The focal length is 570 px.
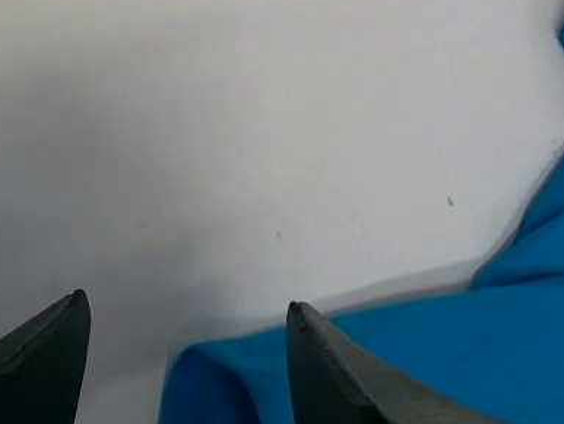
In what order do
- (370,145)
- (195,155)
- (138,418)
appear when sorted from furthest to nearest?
1. (370,145)
2. (195,155)
3. (138,418)

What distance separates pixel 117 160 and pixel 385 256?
119 millimetres

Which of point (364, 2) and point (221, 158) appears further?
point (364, 2)

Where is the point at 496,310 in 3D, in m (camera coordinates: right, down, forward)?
(0.093, 0.043, 0.261)

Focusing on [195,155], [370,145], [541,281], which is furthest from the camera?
[541,281]

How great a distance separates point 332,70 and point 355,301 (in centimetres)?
9.3

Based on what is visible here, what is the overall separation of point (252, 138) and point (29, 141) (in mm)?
80

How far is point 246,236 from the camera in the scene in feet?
0.684

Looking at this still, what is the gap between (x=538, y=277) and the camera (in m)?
0.286

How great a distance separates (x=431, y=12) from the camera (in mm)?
273

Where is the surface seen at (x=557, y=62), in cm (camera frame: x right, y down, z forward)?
(14.2, -7.8, 32.1)

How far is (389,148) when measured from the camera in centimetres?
25.0

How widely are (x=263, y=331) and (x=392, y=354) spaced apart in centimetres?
5.4

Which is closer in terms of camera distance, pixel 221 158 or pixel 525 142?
pixel 221 158

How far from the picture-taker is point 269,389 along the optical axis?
0.185 m

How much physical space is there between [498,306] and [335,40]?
0.443ft

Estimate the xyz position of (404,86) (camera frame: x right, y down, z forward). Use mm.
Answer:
(52, -54, 258)

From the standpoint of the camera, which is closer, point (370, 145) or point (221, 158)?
point (221, 158)

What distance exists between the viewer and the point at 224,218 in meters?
0.204

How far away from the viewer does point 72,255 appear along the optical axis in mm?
174

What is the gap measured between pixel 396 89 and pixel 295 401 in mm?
161

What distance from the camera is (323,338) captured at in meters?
0.114

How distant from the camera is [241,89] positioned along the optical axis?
0.213 metres
